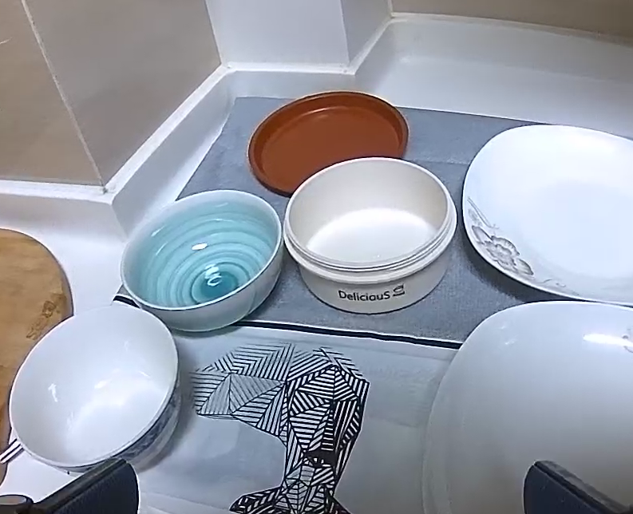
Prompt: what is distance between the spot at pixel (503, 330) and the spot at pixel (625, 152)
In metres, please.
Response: 0.230 m.

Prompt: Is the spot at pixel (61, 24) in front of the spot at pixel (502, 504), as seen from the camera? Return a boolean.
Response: False

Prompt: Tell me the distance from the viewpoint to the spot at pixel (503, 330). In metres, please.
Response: 0.328 m.

